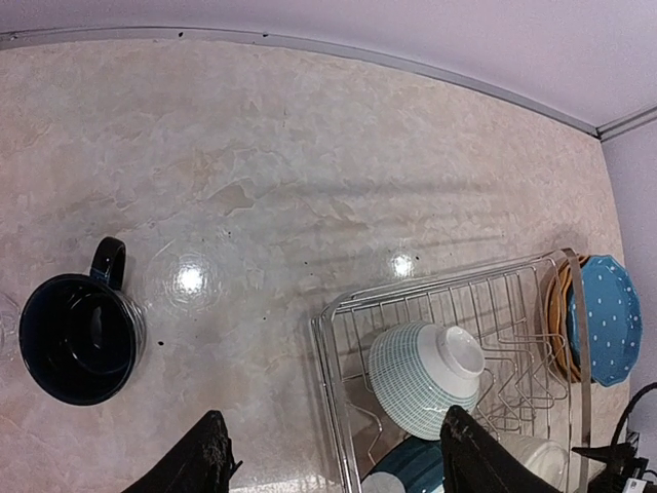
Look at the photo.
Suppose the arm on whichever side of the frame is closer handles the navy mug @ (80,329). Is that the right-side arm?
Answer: no
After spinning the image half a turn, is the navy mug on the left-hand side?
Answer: no
